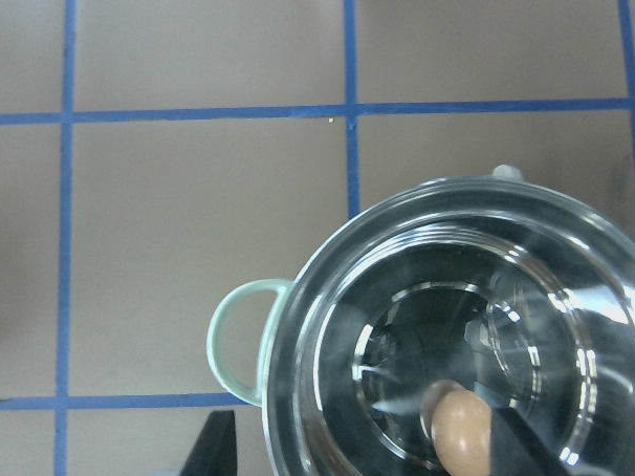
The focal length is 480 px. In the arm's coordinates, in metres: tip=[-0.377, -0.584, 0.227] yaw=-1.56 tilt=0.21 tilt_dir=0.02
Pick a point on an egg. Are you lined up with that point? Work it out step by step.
Egg: pixel (461, 414)
Spot straight below the gripper: (342, 362)
Offset right in the picture ≈ 0.074 m
Offset up in the picture ≈ -0.031 m
Picture right, in the arm's axes = (cos(yaw), sin(yaw)) = (cos(-1.56), sin(-1.56)) = (0.011, -1.000)
Picture up, in the arm's axes = (-sin(yaw), cos(yaw)) = (1.000, 0.011)
Move = offset right × picture right + offset up × picture up = 0.074 × (0.011, -1.000) + (-0.031) × (1.000, 0.011) = (-0.030, -0.074) m
Goal = tip + move = (-0.377, -0.584) + (-0.030, -0.074) = (-0.407, -0.658) m
Length of the move = √((-0.030)² + (-0.074)²) = 0.080 m
Lined up (within 0.02 m)? 0.080 ≥ 0.02, so no
